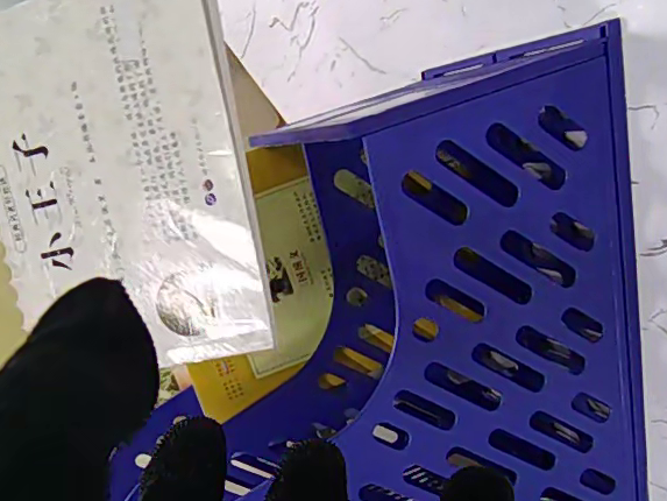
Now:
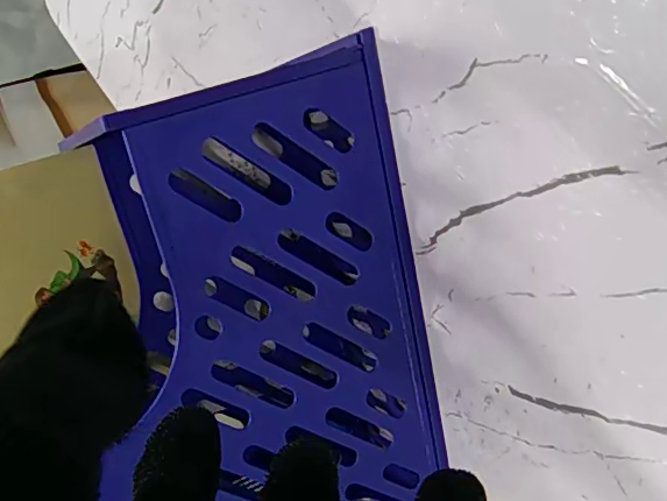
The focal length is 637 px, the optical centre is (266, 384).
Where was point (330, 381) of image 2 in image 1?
[537, 384]
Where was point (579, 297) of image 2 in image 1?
out of view
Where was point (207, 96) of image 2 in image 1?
[447, 98]
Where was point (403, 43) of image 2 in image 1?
[660, 37]
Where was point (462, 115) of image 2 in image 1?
out of view
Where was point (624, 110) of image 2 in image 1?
out of view
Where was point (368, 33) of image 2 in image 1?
[614, 25]
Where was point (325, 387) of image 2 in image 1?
[532, 390]
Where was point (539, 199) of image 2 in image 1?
out of view
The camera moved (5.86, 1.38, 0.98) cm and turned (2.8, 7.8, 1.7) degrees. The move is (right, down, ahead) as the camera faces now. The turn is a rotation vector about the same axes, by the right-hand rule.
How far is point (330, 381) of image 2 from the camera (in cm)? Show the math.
In image 1: (537, 384)
Lens distortion: small
With the camera's turn undone = (537, 384) rotated by (-2.8, -7.8, -1.7) degrees = (440, 408)
Parallax in x = 440 - 330 = 110 px
Pixels from centre = 440 - 266 = 174 px
Depth = (focal length * move right - pixels from centre * move ahead) / parallax = (637 * 5.86 - 174 * 0.98) / 110 = (3732.82 - 170.52) / 110 = 3562.3 / 110 = 32.4 cm
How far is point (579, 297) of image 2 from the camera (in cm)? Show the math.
In image 1: out of view, so can't triangulate
Depth by eye: about 23.2 cm
